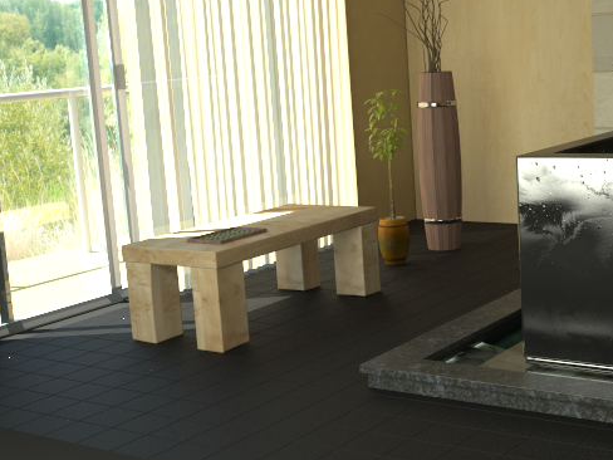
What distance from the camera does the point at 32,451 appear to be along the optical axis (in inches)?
135

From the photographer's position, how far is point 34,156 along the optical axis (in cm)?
501

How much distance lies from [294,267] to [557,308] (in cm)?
186

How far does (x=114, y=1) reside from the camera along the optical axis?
5.37 m

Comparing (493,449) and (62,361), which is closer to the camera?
(493,449)

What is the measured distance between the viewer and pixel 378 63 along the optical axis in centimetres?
683

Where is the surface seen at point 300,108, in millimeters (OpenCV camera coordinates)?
(-29, -668, 6152)

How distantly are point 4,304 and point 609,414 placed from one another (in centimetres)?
277

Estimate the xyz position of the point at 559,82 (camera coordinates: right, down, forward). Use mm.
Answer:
(1489, -869, 6473)

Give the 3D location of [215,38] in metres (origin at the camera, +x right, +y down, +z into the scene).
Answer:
(-0.45, -0.95, 5.59)

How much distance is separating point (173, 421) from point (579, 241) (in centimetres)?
145

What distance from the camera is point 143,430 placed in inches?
140

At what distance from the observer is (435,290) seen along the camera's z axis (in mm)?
5156

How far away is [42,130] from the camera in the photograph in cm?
504

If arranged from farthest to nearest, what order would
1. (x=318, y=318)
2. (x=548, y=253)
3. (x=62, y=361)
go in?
(x=318, y=318), (x=62, y=361), (x=548, y=253)

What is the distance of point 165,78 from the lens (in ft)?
17.6

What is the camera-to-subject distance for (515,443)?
3171mm

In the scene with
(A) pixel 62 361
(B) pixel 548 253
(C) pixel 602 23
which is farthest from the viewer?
(C) pixel 602 23

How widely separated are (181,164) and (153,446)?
2281 mm

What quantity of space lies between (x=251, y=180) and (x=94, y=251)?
975 millimetres

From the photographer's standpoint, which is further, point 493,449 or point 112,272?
point 112,272

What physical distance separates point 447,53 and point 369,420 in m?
3.89

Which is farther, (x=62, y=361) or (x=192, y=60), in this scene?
(x=192, y=60)
